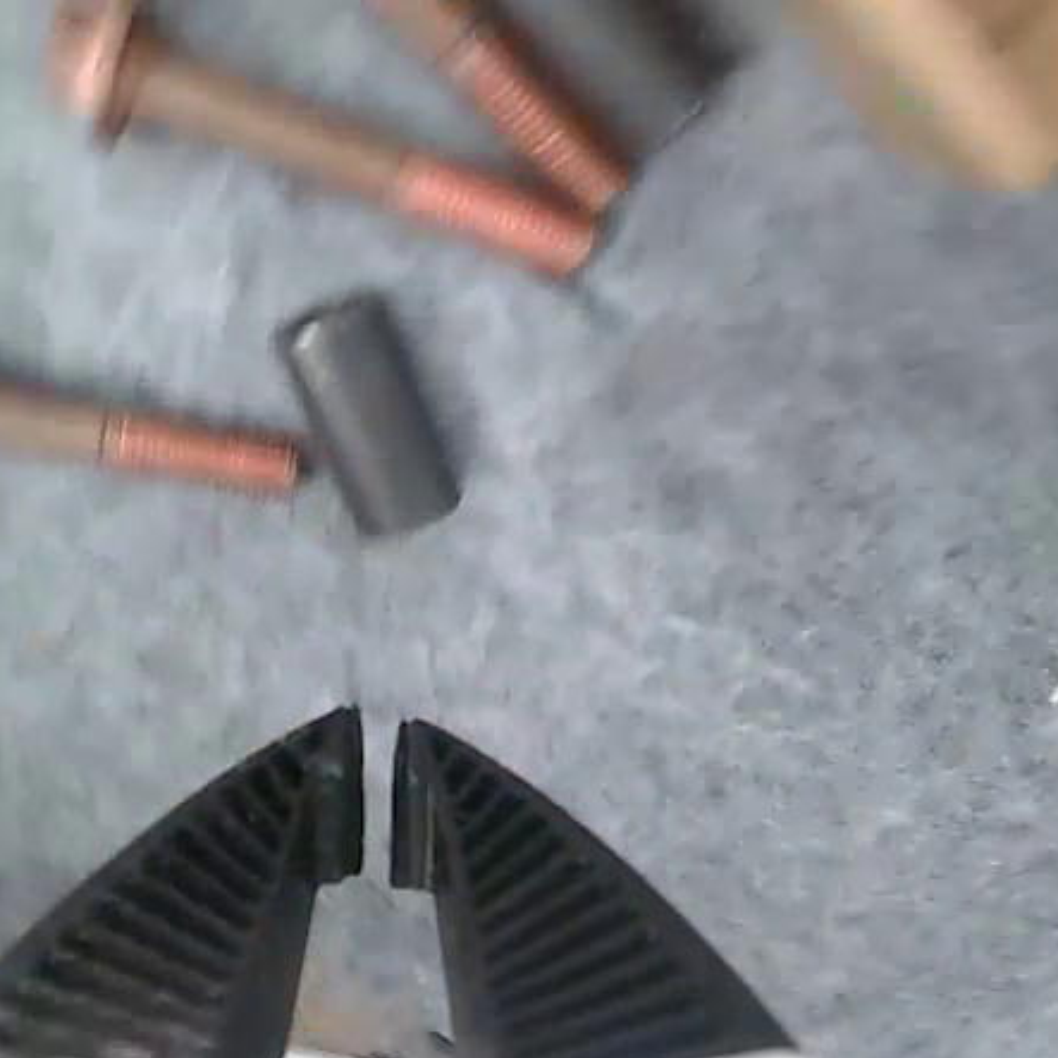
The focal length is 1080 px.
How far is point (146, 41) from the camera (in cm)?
14.4
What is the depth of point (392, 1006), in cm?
23.3
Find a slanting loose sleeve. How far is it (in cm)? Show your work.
Pixel: (371, 443)
Edges: (323, 303), (420, 529)
Size in pixels = √((420 - 323)² + (529 - 303)²) = 246 px
True size ≈ 3.7 cm
Distance = focal length × true size / size in pixels = 1080 × 3.7 / 246 = 16.2 cm
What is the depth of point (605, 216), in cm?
16.3
